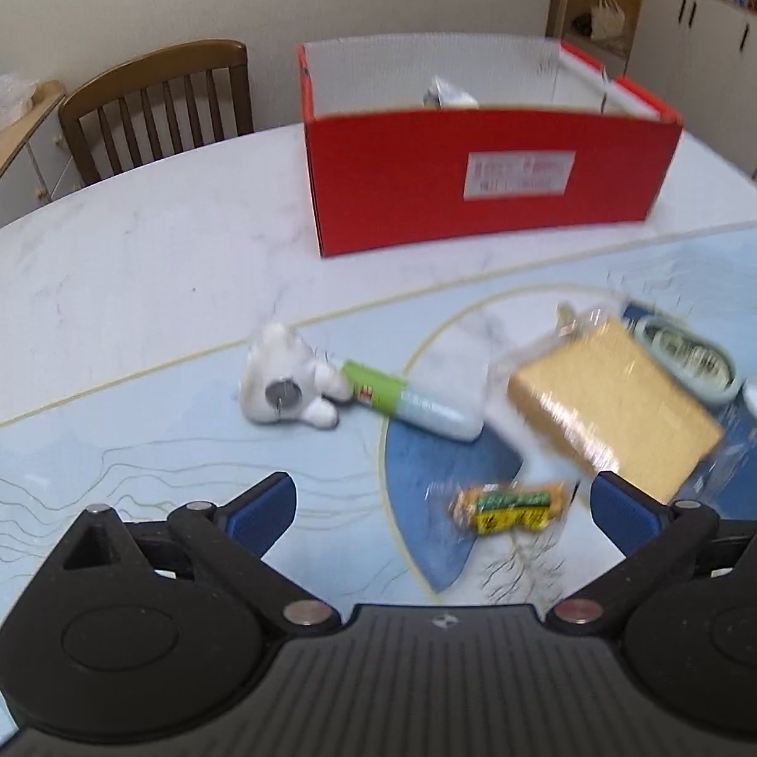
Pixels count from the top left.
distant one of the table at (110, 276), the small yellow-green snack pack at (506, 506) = table
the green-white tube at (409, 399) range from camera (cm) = 24
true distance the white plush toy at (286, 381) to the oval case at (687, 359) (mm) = 242
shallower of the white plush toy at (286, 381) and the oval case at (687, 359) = white plush toy
